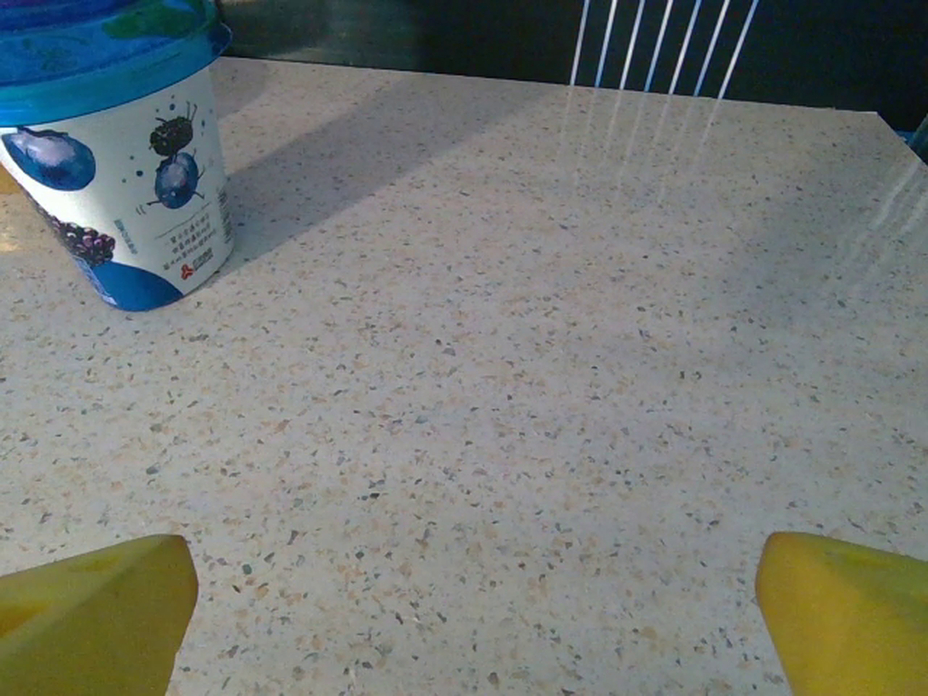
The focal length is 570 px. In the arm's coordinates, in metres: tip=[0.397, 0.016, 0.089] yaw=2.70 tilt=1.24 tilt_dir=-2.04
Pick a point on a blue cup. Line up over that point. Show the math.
Blue cup: pixel (128, 174)
Where the gripper would land: (452, 693)
Error right in the image ≈ -0.115 m
Error up in the image ≈ 0.136 m
Image right, in the arm's axes = (cos(yaw), sin(yaw)) = (cos(2.70), sin(2.70)) = (-0.904, 0.427)
Image up, in the arm's axes = (-sin(yaw), cos(yaw)) = (-0.427, -0.904)
Move = error right × image right + error up × image up = -0.115 × (-0.904, 0.427) + 0.136 × (-0.427, -0.904) = (0.046, -0.172) m
New position = tip + move = (0.397, 0.016) + (0.046, -0.172) = (0.443, -0.156) m
Length of the move = √(0.046² + (-0.172)²) = 0.178 m
Lined up before the move (within 0.02 m)? 0.178 ≥ 0.02, so no
